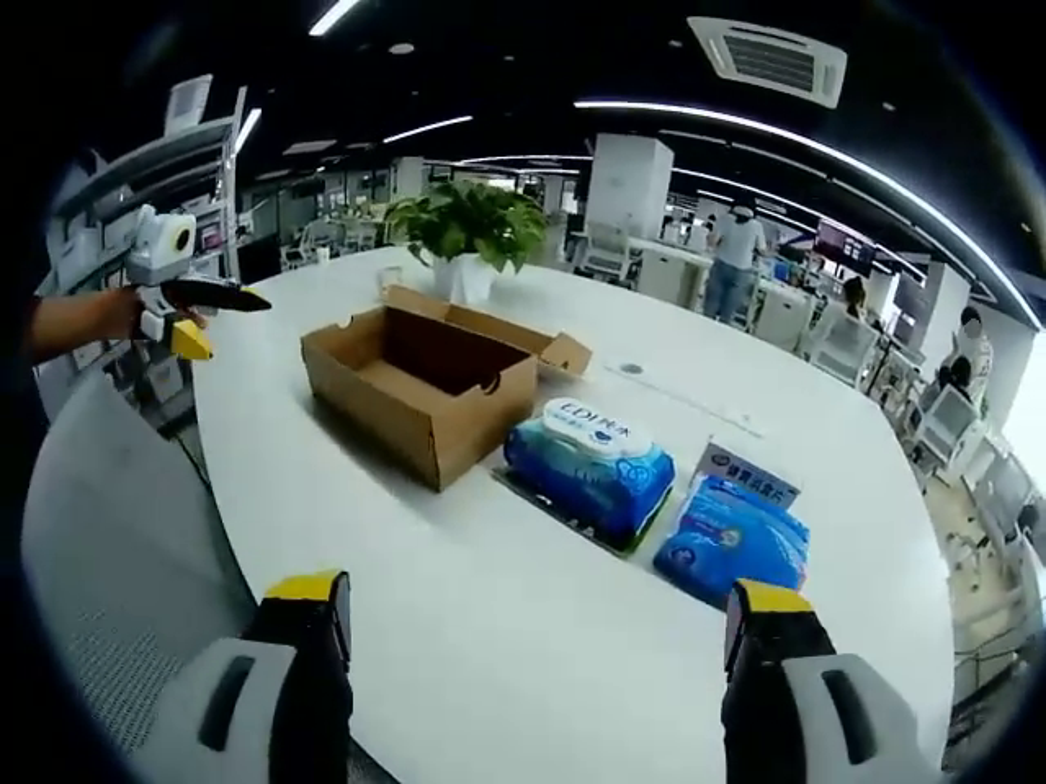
Operator: Does the blue-and-white soft tissue pack at <590, 461> measure less than 56 mm from side to side?
Robot: No.
Operator: Of the potted plant and the blue-and-white soft tissue pack at <590, 461>, which one is farther from the camera? Answer in a sentence.
Robot: In this photo, of the blue-and-white soft tissue pack at <590, 461> and the potted plant, the more distant one is the potted plant.
Operator: how far between the potted plant at <478, 227> and the blue-and-white soft tissue pack at <590, 461>
I need it in millimetres. Answer in a sentence.
Robot: Between the potted plant at <478, 227> and the blue-and-white soft tissue pack at <590, 461>, the distance is 612 mm.
